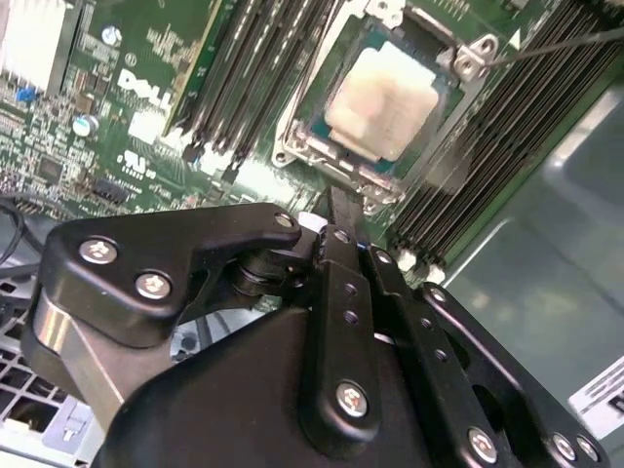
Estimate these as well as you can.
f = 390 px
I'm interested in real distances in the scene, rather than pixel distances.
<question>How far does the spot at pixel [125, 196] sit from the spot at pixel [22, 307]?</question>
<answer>About 10.3 centimeters.</answer>
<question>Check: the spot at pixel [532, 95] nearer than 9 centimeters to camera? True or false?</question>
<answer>False.</answer>
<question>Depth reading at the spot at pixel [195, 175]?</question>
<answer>About 20.6 centimeters.</answer>
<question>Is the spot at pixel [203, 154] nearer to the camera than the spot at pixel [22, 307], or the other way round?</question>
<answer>The spot at pixel [203, 154].</answer>
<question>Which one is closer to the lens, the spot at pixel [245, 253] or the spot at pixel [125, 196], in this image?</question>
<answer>The spot at pixel [245, 253].</answer>
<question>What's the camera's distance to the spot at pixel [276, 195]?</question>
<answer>About 21.2 centimeters.</answer>
